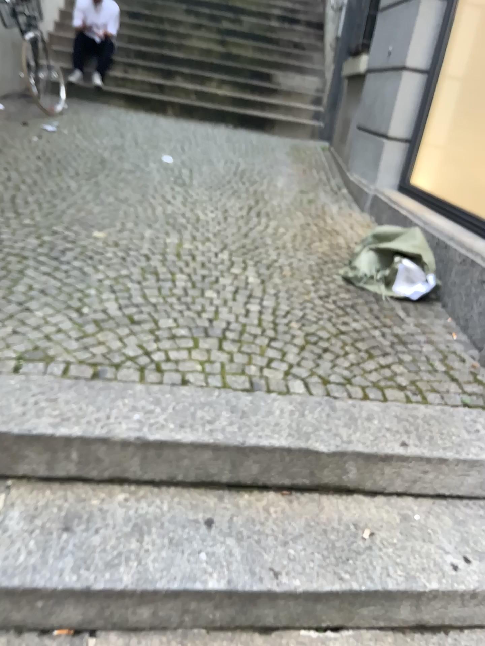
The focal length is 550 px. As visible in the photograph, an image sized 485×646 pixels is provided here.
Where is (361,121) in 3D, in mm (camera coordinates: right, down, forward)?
(826, -1347, 3768)

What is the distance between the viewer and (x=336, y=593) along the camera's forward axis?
1.22m

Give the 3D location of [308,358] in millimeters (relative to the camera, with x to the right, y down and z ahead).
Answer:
(218, 139, 1787)

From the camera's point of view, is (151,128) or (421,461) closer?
(421,461)

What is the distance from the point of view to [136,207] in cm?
292

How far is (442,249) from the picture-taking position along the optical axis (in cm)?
244

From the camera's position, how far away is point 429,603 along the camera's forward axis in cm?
127

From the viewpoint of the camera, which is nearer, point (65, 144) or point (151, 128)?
point (65, 144)

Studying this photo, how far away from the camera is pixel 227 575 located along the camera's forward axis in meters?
1.17

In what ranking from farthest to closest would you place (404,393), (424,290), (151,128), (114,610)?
1. (151,128)
2. (424,290)
3. (404,393)
4. (114,610)

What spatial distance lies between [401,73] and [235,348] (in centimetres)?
252

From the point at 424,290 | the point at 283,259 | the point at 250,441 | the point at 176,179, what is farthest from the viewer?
the point at 176,179

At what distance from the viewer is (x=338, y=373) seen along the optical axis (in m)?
1.74

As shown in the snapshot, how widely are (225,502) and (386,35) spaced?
3448mm

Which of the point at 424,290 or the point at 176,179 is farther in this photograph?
the point at 176,179

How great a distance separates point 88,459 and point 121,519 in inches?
6.4

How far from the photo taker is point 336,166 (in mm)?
4312

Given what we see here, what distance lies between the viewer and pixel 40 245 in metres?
2.29

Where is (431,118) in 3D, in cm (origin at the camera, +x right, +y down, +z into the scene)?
(118, -122, 338)

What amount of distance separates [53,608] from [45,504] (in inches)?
8.8

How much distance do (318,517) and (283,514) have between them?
9 centimetres

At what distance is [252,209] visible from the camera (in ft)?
10.5

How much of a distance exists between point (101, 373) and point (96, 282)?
613 mm
